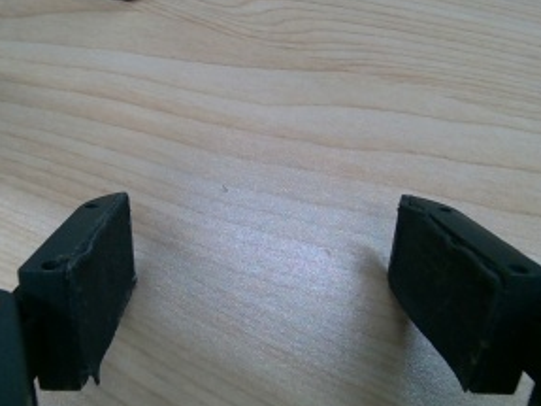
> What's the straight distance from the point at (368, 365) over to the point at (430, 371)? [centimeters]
1.5 centimeters
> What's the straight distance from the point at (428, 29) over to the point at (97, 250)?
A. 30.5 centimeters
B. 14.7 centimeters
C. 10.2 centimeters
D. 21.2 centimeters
B
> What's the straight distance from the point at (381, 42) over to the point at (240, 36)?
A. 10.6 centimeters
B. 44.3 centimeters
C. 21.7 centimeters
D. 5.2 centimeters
D
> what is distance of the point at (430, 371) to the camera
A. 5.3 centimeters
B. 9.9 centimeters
B
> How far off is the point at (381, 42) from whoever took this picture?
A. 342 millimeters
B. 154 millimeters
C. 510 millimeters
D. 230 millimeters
B
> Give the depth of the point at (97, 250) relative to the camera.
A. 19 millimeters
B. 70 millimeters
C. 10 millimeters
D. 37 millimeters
B
